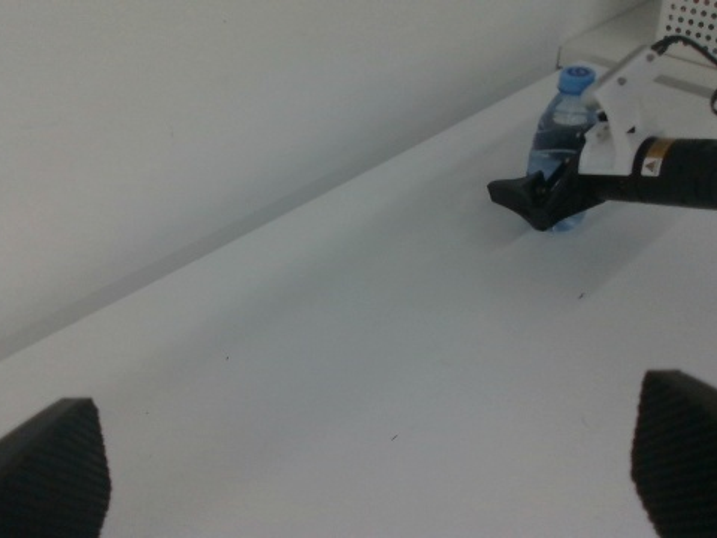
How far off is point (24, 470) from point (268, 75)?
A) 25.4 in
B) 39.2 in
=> A) 25.4 in
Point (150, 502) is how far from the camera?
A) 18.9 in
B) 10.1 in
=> A) 18.9 in
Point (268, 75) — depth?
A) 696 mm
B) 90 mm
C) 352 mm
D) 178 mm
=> A) 696 mm
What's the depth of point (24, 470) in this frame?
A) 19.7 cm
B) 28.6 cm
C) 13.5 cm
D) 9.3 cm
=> D) 9.3 cm
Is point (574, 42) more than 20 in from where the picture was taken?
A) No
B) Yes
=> B) Yes
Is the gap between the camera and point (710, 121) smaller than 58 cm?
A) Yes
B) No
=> B) No
